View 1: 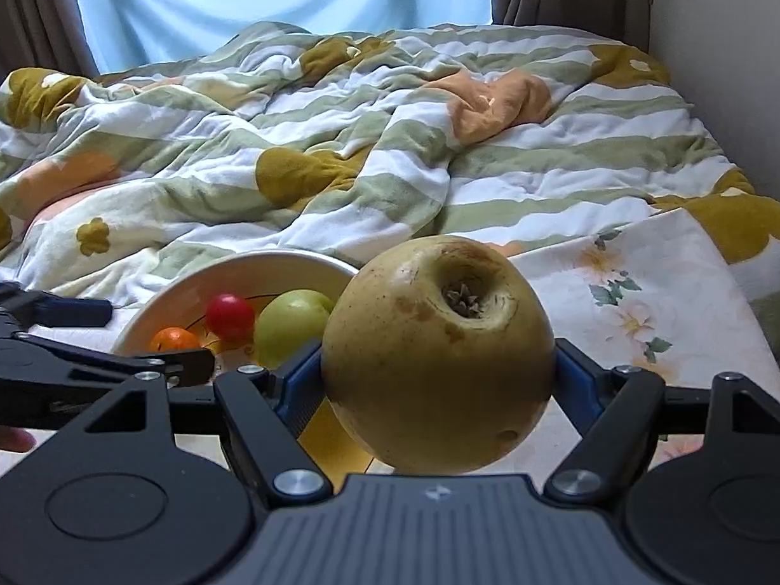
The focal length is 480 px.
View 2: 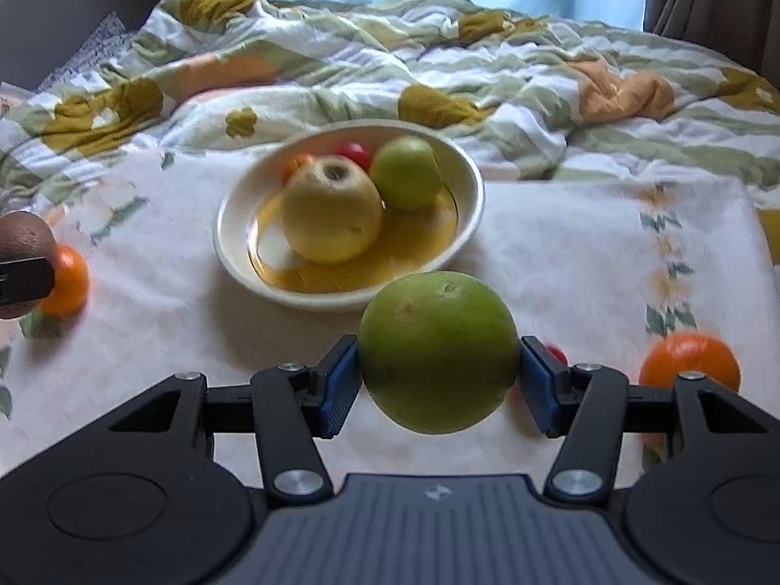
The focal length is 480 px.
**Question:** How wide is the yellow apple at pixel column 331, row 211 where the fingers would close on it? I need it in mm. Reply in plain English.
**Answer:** Somewhere near 68 millimeters.

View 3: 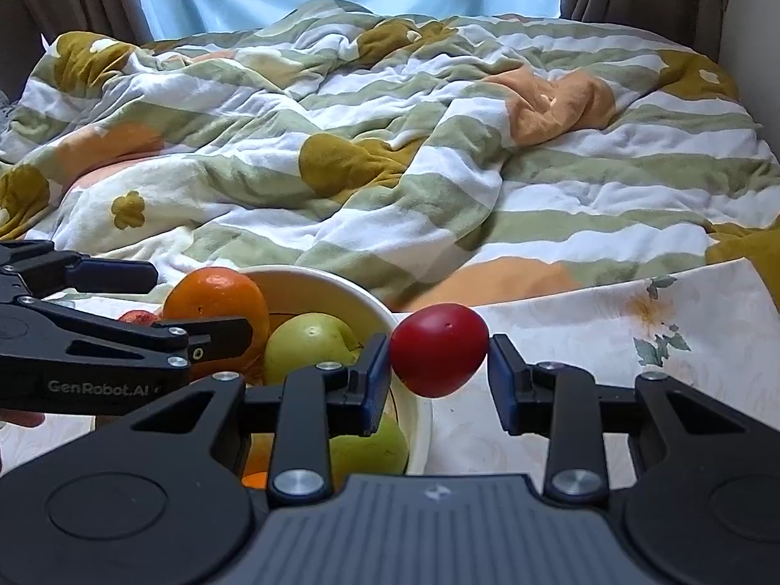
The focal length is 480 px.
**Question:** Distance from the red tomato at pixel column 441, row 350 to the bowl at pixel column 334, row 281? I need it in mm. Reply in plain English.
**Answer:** Roughly 145 millimeters.

